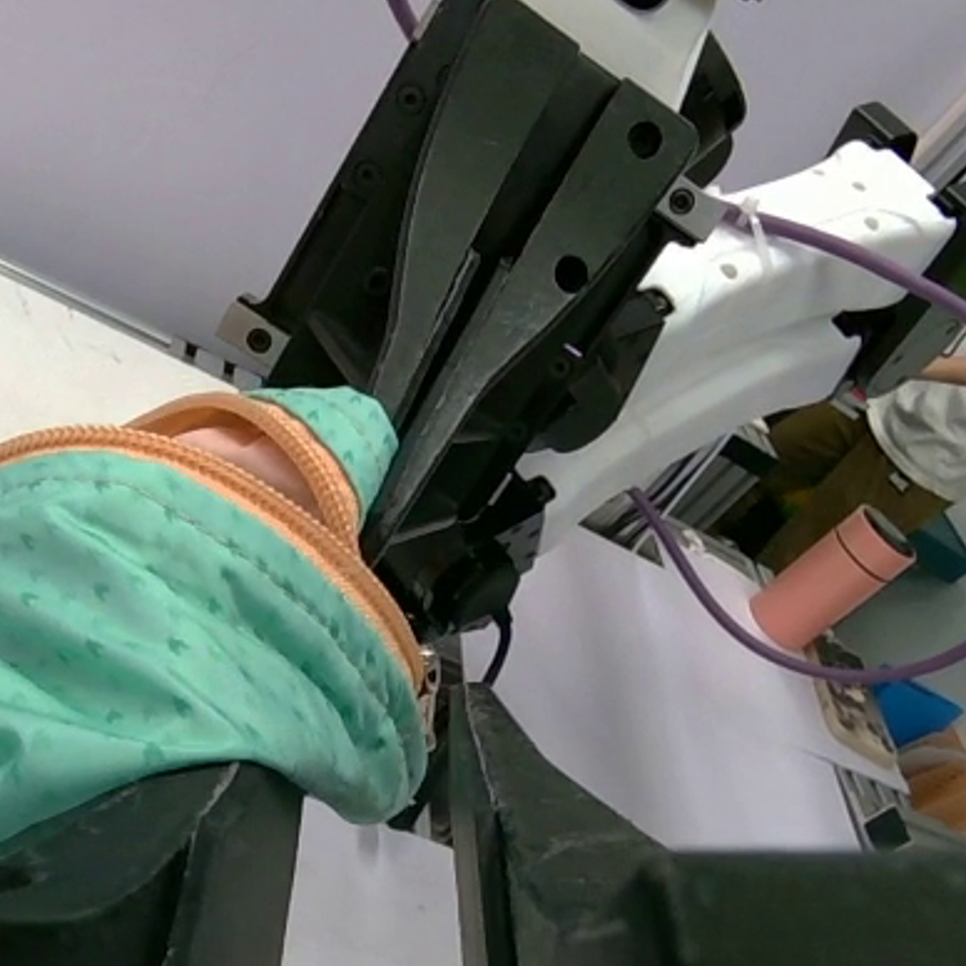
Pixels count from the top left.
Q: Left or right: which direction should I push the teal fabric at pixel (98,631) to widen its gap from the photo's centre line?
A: left
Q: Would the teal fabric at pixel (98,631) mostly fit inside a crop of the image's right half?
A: no
